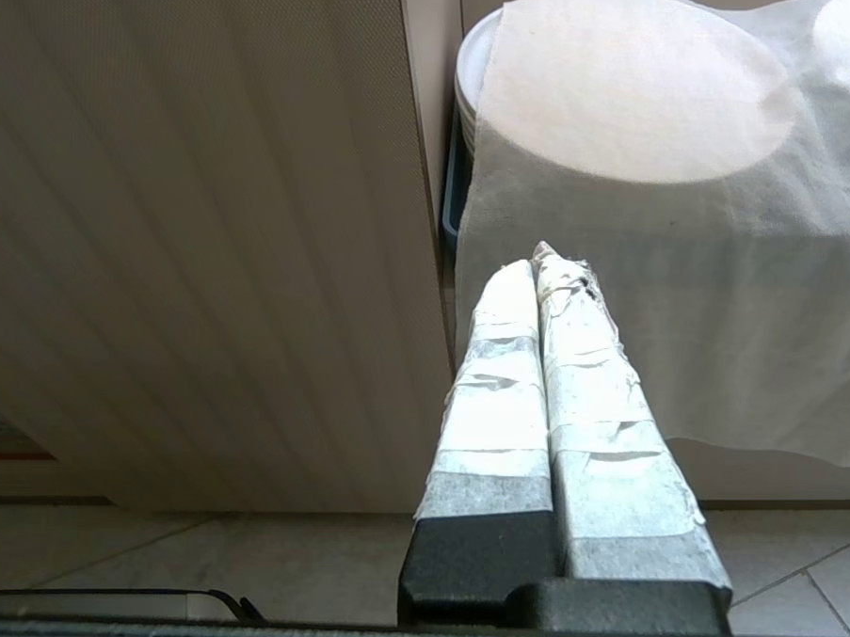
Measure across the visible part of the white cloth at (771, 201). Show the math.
Actual size ≈ 38.2 cm
Opposite edges: (771, 6), (771, 448)
Size in pixels = 448 − 6 = 442 px
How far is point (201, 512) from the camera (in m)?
0.745
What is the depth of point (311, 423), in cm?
52.7
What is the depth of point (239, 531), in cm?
72.4
